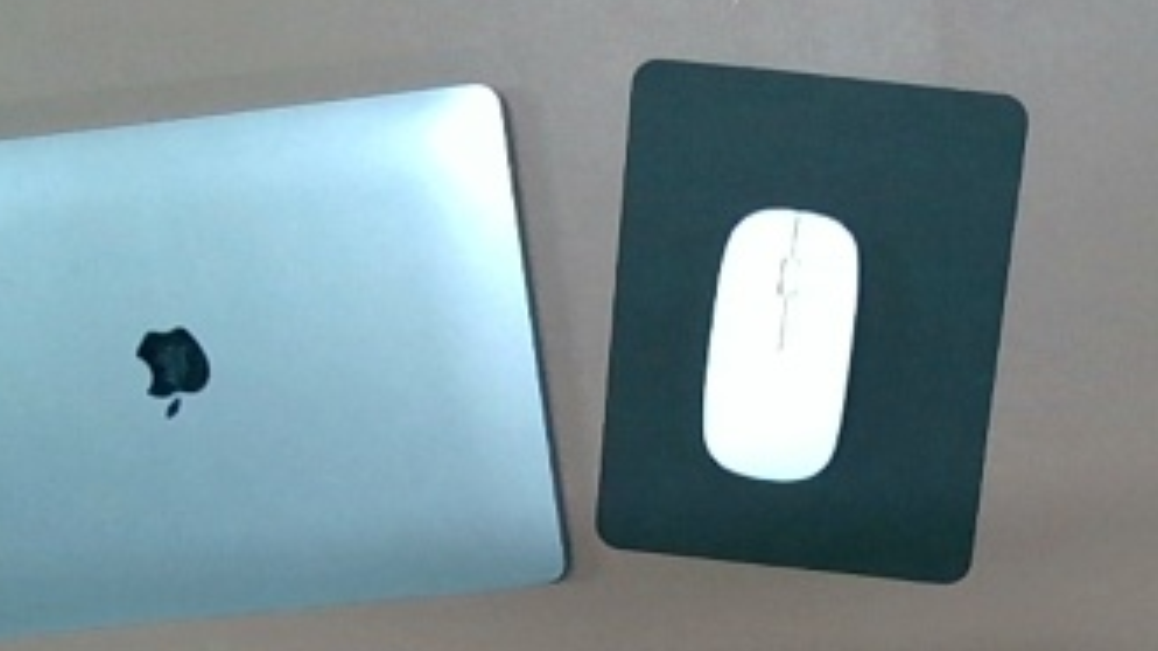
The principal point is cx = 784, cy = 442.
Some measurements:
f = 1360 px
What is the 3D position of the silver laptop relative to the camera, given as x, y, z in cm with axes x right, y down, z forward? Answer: (-24.5, -3.2, 56.8)
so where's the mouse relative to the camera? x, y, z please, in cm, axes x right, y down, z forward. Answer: (0.1, -5.6, 55.7)
